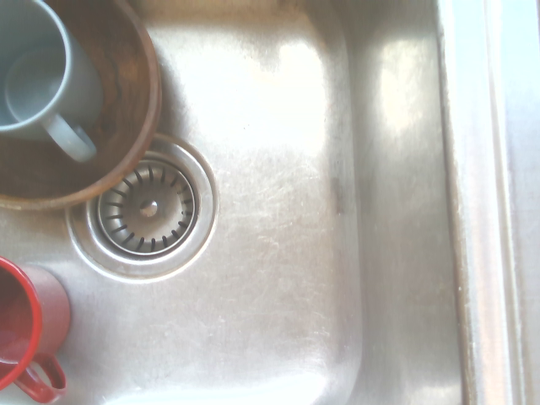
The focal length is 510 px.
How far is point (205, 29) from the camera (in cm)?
40.6
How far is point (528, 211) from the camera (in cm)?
19.8
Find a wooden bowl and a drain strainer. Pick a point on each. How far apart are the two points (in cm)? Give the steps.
Wooden bowl: pixel (40, 177), depth ≈ 38.6 cm
Drain strainer: pixel (145, 214), depth ≈ 40.0 cm
Offset in the image plane ≈ 8.0 cm
Depth offset = 40.0 − 38.6 = 1.4 cm
Total distance = √(offset in the image plane² + depth offset²) = √(8.0² + 1.4²) = 8.1 cm
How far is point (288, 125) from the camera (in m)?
0.40
